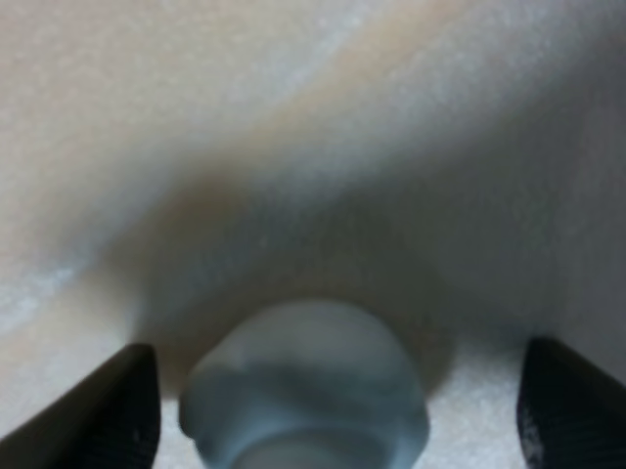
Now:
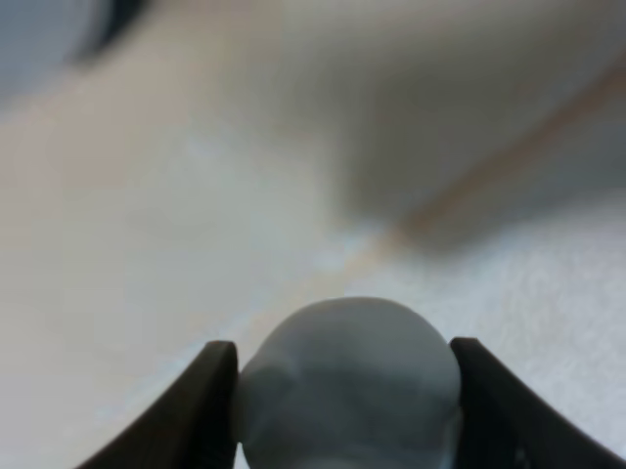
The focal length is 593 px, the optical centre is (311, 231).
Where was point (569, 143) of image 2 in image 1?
out of view
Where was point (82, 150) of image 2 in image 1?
out of view
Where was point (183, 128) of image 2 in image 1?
out of view
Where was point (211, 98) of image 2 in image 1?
out of view
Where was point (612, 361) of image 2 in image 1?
out of view
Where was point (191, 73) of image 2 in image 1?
out of view
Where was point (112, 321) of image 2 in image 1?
out of view
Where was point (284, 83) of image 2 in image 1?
out of view
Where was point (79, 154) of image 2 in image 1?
out of view
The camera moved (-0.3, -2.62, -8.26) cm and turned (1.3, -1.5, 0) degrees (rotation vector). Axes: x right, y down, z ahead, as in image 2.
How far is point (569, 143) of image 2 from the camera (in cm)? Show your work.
Same point in image 1: out of view, so can't triangulate
Depth by eye ≈ 15.7 cm
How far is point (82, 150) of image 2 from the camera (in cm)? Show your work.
Same point in image 1: out of view, so can't triangulate
Depth by eye ≈ 16.8 cm
